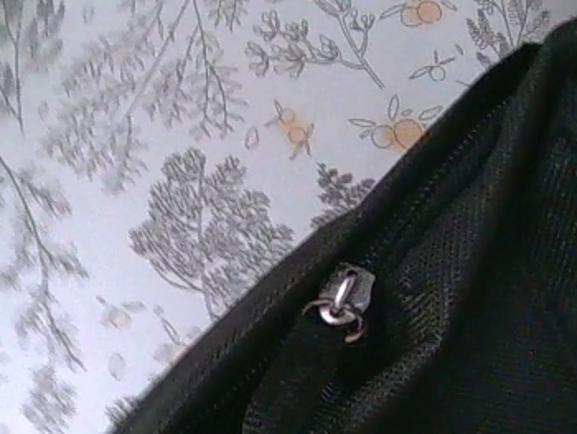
Question: how far away is pixel (x=414, y=320) from the camera in this shot
A. 17.4 centimeters
B. 11.3 centimeters
C. 41.0 centimeters
D. 26.7 centimeters
Answer: B

Question: Please report the distance between the lens and pixel (x=282, y=94).
A. 41.0 centimeters
B. 26.0 centimeters
Answer: B

Question: What's the camera depth reading for pixel (x=274, y=405)?
A. 9.6 centimeters
B. 6.4 centimeters
C. 14.5 centimeters
D. 4.2 centimeters
Answer: A

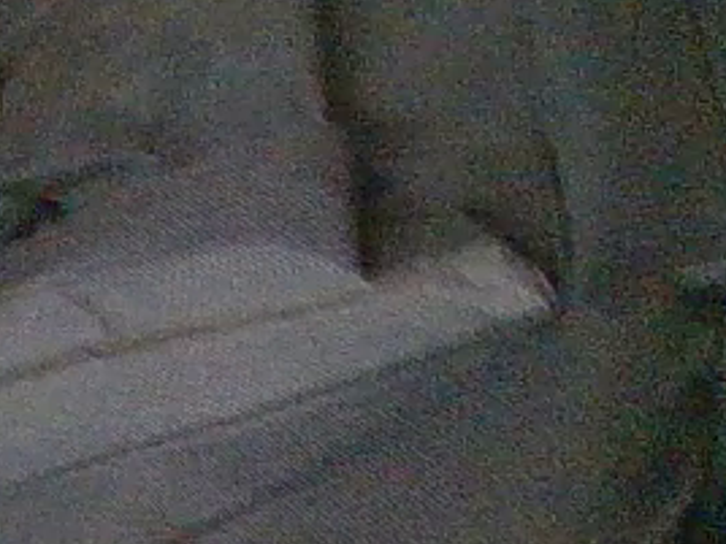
Question: how far away is pixel (x=383, y=358) from the camera in this shot
A. 24.6 centimeters
B. 11.9 centimeters
C. 50.8 centimeters
Answer: A

Question: Please report the distance between the lens and pixel (x=182, y=277).
A. 51.1 centimeters
B. 24.7 centimeters
C. 105.8 centimeters
D. 11.9 centimeters
Answer: B

Question: What's the camera depth reading for pixel (x=461, y=266)?
A. 47.0 centimeters
B. 12.2 centimeters
C. 92.1 centimeters
D. 24.0 centimeters
Answer: D

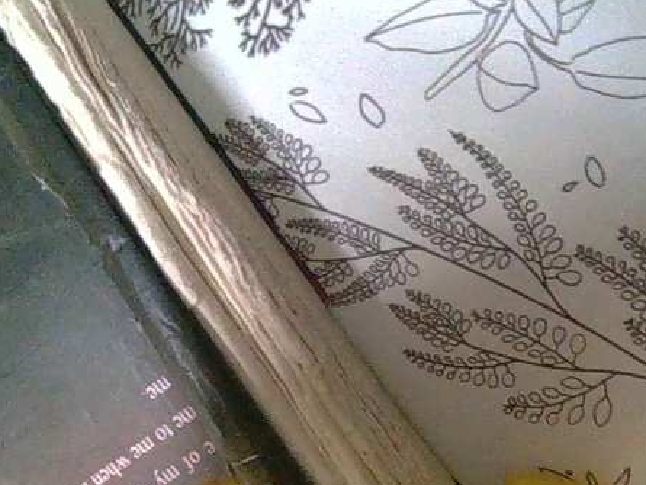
Question: how far away is pixel (x=572, y=453) from the camera in this shot
A. 8.5 centimeters
B. 5.6 centimeters
Answer: A

Question: Please report the distance between the lens and pixel (x=0, y=84).
A. 2.7 centimeters
B. 4.1 centimeters
C. 9.5 centimeters
D. 6.3 centimeters
Answer: C

Question: What's the camera depth reading for pixel (x=67, y=318)?
A. 4.1 centimeters
B. 6.4 centimeters
C. 2.6 centimeters
D. 10.0 centimeters
Answer: D

